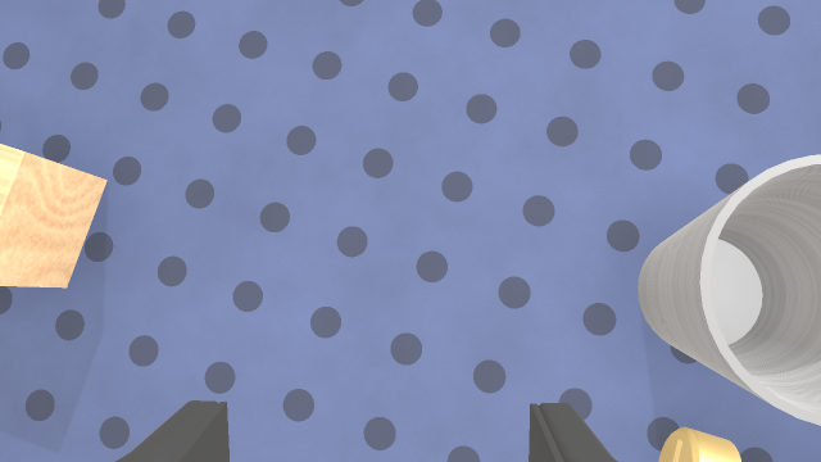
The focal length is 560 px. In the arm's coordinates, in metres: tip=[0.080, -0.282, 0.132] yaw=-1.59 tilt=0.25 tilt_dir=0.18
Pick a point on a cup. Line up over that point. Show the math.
Cup: at (748, 288)
Going straight down, the gripper lands at: (417, 361)
Offset right in the image ≈ 0.154 m
Offset up in the image ≈ 0.036 m
Image right, in the arm's axes = (cos(yaw), sin(yaw)) = (cos(-1.59), sin(-1.59)) = (-0.019, -1.000)
Image up, in the arm's axes = (-sin(yaw), cos(yaw)) = (1.000, -0.019)
Move = offset right × image right + offset up × image up = 0.154 × (-0.019, -1.000) + 0.036 × (1.000, -0.019) = (0.033, -0.155) m
New position = tip + move = (0.080, -0.282) + (0.033, -0.155) = (0.113, -0.437) m
Length of the move = √(0.033² + (-0.155)²) = 0.158 m
Lined up before moving (within 0.02 m)? 0.158 ≥ 0.02, so no
